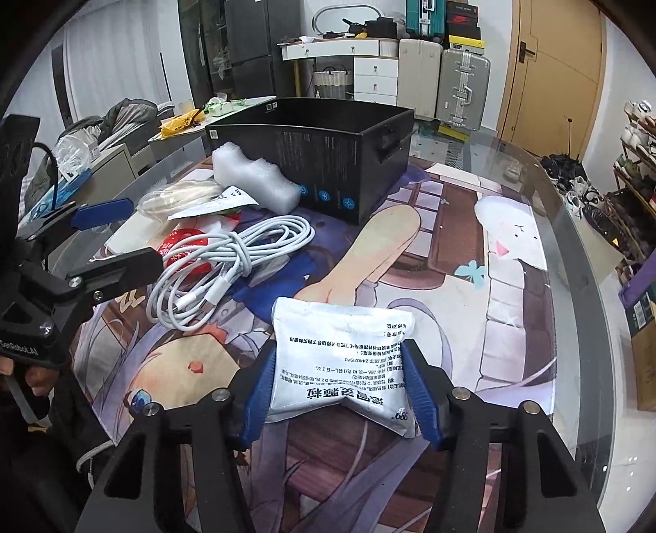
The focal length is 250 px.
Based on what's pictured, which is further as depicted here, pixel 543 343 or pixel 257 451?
pixel 543 343

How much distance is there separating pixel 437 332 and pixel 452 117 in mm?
1905

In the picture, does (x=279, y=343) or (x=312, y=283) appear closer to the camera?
(x=279, y=343)

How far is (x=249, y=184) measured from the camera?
18.8 cm

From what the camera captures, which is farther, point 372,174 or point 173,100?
point 173,100

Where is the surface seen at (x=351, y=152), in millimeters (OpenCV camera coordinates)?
(7, -87, 151)

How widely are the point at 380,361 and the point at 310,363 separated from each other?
3.3 centimetres

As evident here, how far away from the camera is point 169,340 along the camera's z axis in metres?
0.131

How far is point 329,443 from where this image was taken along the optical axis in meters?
0.100

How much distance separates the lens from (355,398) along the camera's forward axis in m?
0.104

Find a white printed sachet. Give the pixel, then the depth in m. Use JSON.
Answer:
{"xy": [343, 351], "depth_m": 0.119}

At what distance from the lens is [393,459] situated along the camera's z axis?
9.4 cm

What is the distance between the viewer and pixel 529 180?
0.316 meters

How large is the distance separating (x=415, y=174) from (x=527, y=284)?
16.5 centimetres

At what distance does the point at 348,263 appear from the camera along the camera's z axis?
6.63 inches

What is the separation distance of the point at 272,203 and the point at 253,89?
244.3 centimetres

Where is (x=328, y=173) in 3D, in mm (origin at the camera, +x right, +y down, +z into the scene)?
(-9, -82, 173)

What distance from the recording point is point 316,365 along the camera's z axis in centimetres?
11.5
